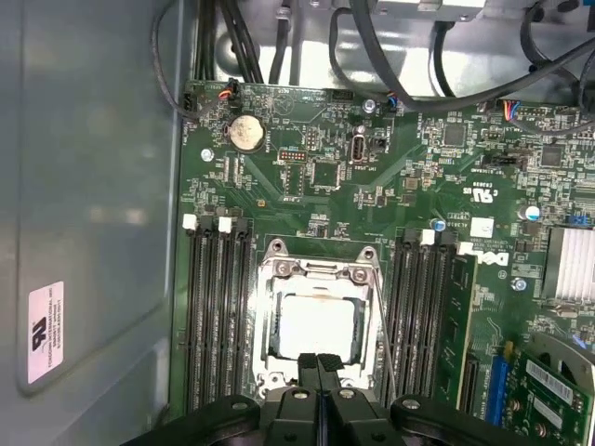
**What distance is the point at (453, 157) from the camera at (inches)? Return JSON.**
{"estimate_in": 8.7}

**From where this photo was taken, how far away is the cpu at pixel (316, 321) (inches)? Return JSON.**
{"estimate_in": 8.8}

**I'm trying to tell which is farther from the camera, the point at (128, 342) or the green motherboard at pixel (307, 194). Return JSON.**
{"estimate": "green motherboard at pixel (307, 194)"}

